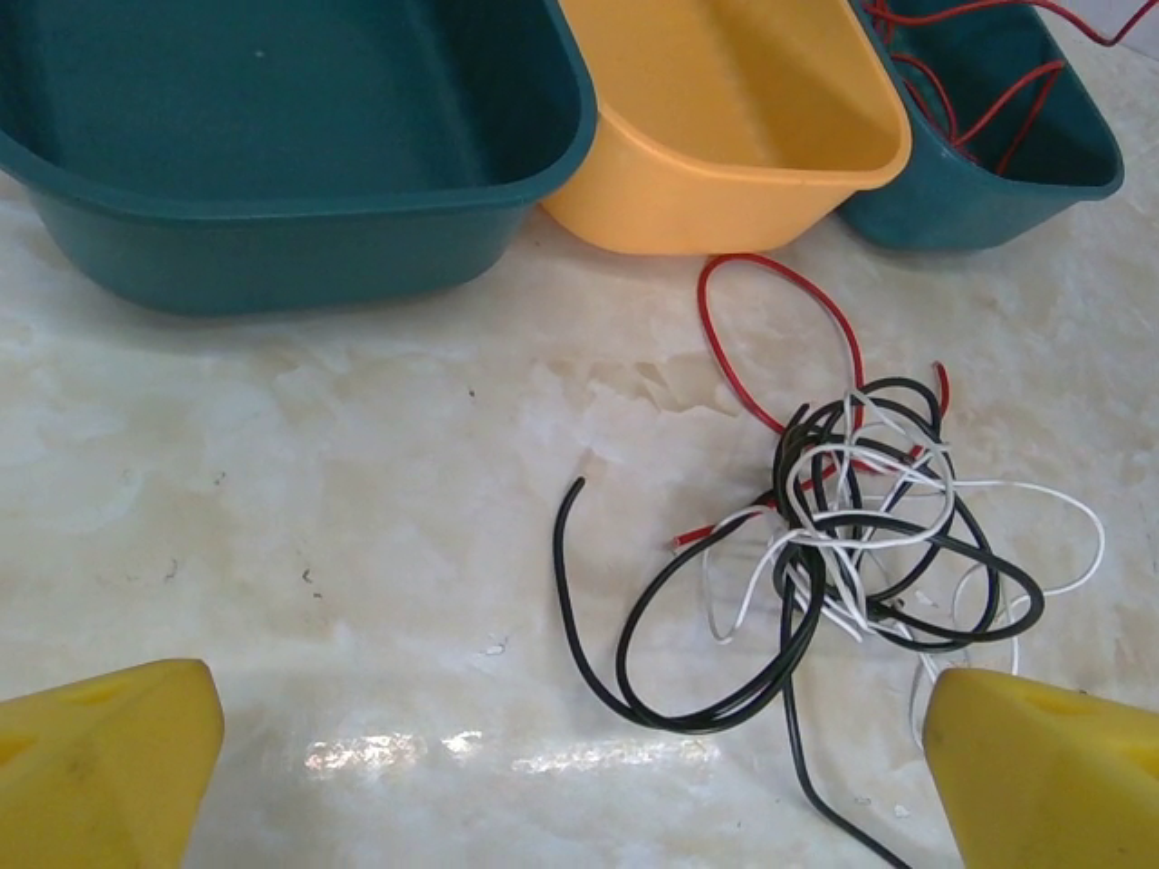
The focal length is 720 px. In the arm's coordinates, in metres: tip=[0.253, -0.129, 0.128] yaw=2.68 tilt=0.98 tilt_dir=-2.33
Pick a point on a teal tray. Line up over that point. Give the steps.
Teal tray: pixel (223, 154)
Going straight down, the gripper lands at: (393, 747)
Gap right in the picture ≈ -0.079 m
Gap up in the picture ≈ 0.179 m
Picture right, in the arm's axes = (cos(yaw), sin(yaw)) = (cos(2.68), sin(2.68)) = (-0.895, 0.445)
Picture up, in the arm's axes = (-sin(yaw), cos(yaw)) = (-0.445, -0.895)
Move = gap right · picture right + gap up · picture up = -0.079 · (-0.895, 0.445) + 0.179 · (-0.445, -0.895) = (-0.009, -0.195) m
Goal = tip + move = (0.253, -0.129) + (-0.009, -0.195) = (0.244, -0.324) m
Length of the move = √((-0.009)² + (-0.195)²) = 0.195 m
Lined up before the move (within 0.02 m)? 0.195 ≥ 0.02, so no
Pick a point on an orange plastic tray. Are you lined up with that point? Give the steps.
Orange plastic tray: pixel (750, 113)
Going straight down, the gripper lands at: (393, 747)
Gap right in the picture ≈ 0.139 m
Gap up in the picture ≈ 0.294 m
Picture right, in the arm's axes = (cos(yaw), sin(yaw)) = (cos(2.68), sin(2.68)) = (-0.895, 0.445)
Picture up, in the arm's axes = (-sin(yaw), cos(yaw)) = (-0.445, -0.895)
Move = gap right · picture right + gap up · picture up = 0.139 · (-0.895, 0.445) + 0.294 · (-0.445, -0.895) = (-0.255, -0.201) m
Goal = tip + move = (0.253, -0.129) + (-0.255, -0.201) = (-0.002, -0.330) m
Length of the move = √((-0.255)² + (-0.201)²) = 0.325 m
Lined up (within 0.02 m)? 0.325 ≥ 0.02, so no
